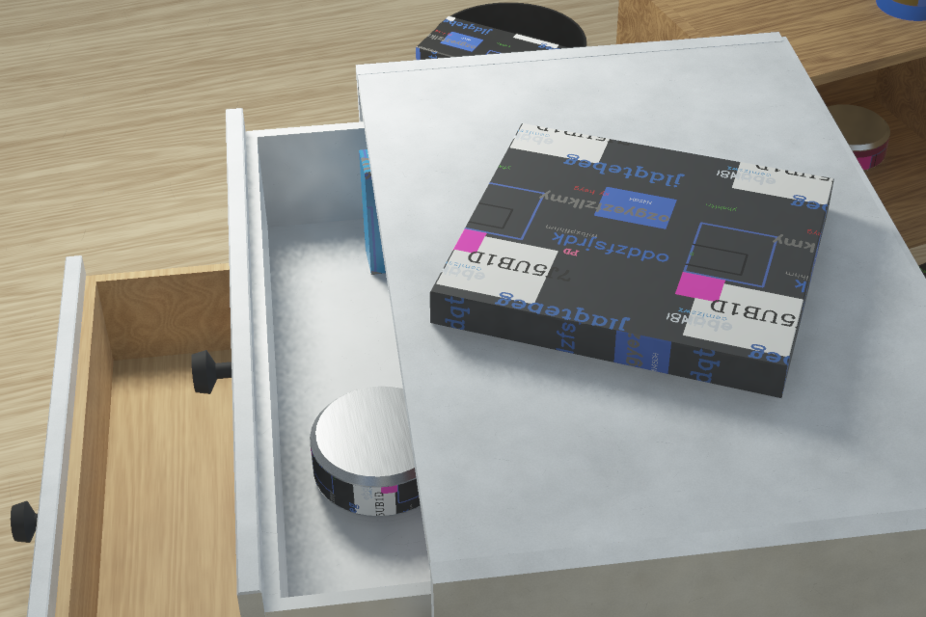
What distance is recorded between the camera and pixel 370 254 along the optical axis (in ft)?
3.489

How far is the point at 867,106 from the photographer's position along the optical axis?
1675 mm

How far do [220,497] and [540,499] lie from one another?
0.384 meters

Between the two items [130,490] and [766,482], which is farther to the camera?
[130,490]

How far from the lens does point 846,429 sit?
793 millimetres

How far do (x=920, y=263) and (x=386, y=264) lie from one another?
2.509ft

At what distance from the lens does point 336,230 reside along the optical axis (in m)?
1.116

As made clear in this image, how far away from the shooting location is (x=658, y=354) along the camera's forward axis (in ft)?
2.687

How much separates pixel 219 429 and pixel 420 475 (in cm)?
39.0

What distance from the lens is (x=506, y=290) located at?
845mm

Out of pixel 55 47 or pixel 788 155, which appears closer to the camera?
pixel 788 155

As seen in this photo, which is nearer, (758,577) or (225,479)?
(758,577)

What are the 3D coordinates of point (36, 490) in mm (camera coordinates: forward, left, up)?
(1263, 361, -154)

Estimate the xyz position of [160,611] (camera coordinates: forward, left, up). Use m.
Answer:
(0.998, 0.202, -0.202)

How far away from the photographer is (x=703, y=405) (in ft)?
2.651

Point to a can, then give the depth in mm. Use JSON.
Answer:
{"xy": [366, 453], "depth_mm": 894}

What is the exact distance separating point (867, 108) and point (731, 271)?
0.892 meters

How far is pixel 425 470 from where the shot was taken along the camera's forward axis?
774 millimetres
